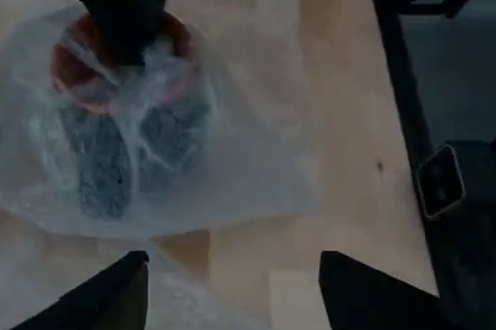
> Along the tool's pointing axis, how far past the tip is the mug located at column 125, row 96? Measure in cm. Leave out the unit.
12.2
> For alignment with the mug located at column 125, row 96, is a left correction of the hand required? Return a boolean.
True
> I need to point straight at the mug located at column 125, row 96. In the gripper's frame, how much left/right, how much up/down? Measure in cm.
5.0 left, 3.7 up
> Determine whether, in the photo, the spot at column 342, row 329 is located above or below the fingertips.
Below
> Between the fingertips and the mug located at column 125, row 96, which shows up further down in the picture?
The fingertips
